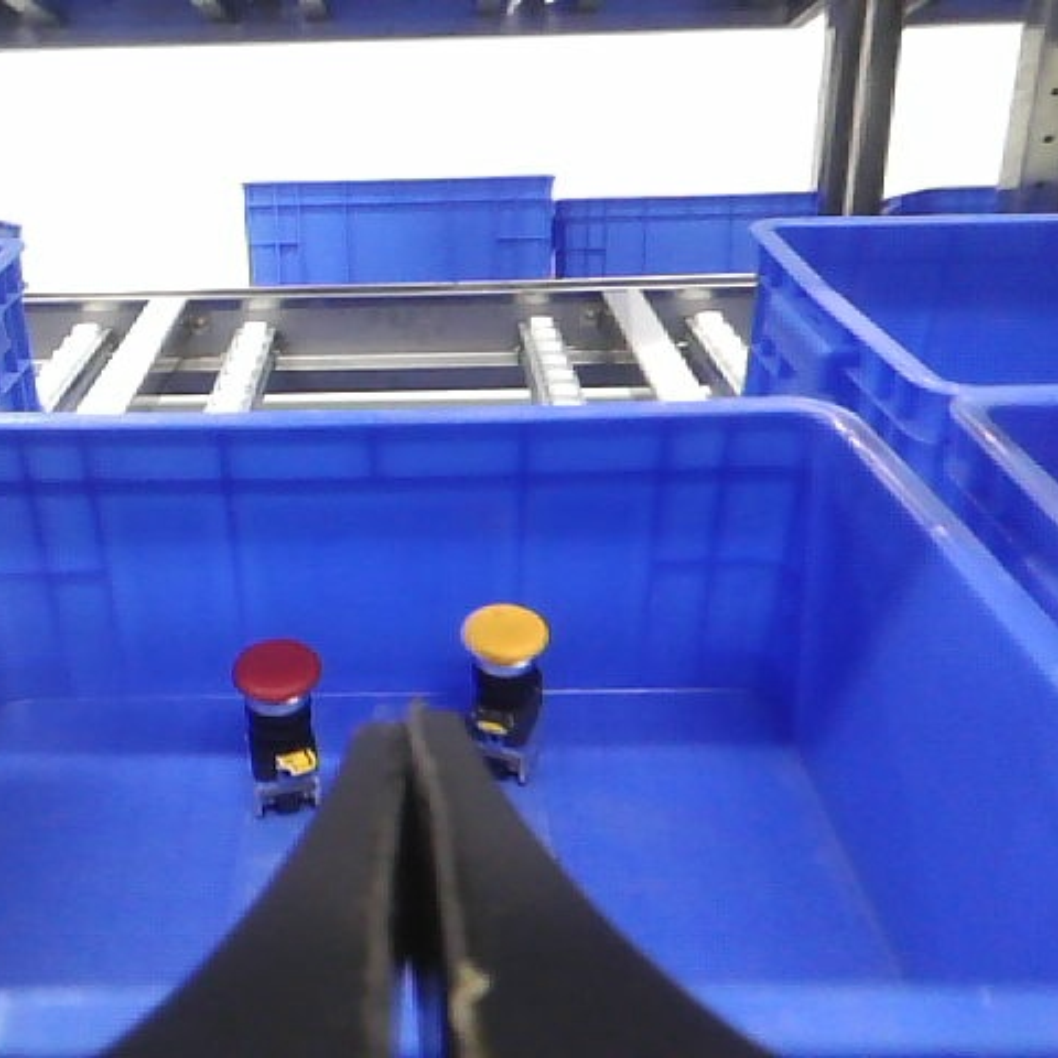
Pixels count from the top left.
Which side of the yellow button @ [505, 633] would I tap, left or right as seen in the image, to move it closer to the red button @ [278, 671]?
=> Right
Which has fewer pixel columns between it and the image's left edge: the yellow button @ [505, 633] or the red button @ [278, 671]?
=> The red button
